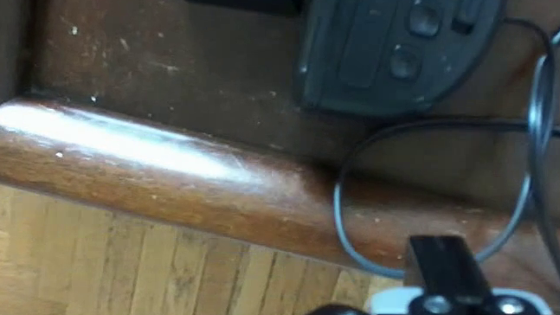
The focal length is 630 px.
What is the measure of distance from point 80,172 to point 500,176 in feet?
0.560

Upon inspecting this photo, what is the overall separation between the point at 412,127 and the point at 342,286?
31.72 inches

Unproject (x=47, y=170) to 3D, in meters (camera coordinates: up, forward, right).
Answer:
(-0.006, 0.253, -0.090)

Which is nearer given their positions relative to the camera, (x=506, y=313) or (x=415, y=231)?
(x=506, y=313)

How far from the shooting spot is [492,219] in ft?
0.858

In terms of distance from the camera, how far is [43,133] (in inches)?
10.16

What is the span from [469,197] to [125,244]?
2.813 feet

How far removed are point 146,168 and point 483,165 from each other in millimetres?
138

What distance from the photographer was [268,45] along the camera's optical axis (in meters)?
0.259

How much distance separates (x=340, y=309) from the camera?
11.8cm

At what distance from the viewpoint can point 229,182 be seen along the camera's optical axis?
25.3 cm

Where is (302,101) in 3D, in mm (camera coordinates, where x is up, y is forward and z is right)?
(20, 229, 8)

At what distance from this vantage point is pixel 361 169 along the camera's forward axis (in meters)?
0.269

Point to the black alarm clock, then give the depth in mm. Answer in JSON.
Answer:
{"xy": [409, 5], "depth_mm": 211}

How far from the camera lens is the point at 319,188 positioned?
0.256 metres

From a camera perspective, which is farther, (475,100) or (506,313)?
(475,100)

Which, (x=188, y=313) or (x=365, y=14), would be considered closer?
(x=365, y=14)

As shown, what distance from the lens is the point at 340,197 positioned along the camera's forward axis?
25.7 centimetres
